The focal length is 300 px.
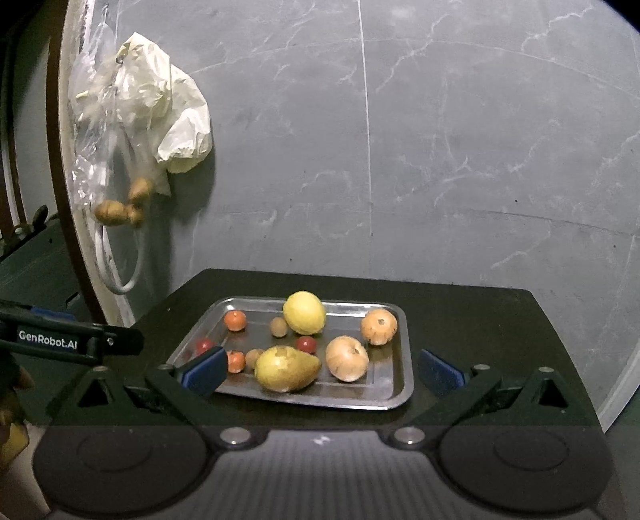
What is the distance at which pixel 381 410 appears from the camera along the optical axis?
27.4 cm

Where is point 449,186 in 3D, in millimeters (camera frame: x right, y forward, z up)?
(200, 432, 152)

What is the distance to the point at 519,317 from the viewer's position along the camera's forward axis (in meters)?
0.393

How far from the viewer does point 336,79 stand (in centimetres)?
39.9

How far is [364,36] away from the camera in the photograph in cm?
35.3

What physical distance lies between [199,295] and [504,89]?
0.638 metres

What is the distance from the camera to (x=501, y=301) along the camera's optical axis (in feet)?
1.431

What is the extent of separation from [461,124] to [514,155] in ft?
0.333

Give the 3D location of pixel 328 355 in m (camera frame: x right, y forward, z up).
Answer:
(0.003, 0.309, -0.080)

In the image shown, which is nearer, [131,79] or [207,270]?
[131,79]

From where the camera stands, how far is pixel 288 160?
48.1 centimetres

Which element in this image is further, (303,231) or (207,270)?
(207,270)

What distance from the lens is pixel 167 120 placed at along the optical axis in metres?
0.430

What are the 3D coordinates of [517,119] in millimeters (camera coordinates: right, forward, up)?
(306, 349, 258)

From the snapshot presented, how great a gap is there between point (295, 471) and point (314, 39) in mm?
543

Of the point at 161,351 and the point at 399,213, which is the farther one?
the point at 399,213

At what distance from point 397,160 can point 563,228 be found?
326mm

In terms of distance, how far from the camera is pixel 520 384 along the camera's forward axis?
77 mm

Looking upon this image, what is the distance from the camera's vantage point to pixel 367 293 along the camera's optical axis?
493 mm

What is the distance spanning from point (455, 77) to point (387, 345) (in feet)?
1.369

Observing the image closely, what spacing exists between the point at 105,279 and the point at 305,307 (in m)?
0.422
